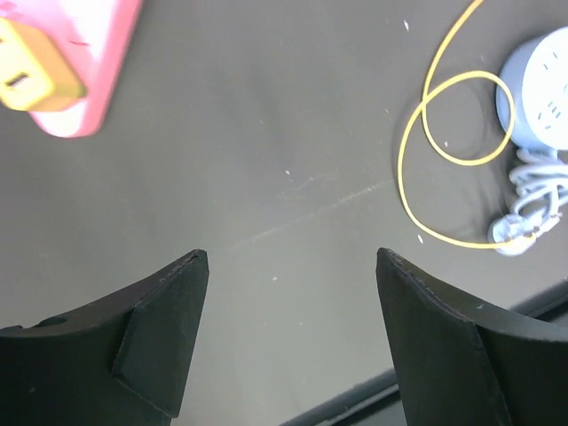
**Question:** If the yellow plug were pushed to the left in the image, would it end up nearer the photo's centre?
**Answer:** no

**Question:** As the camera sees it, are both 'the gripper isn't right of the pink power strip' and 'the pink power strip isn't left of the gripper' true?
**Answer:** no

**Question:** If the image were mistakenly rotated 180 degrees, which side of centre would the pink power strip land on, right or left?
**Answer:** right

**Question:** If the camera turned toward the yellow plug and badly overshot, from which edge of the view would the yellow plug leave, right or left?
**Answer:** right

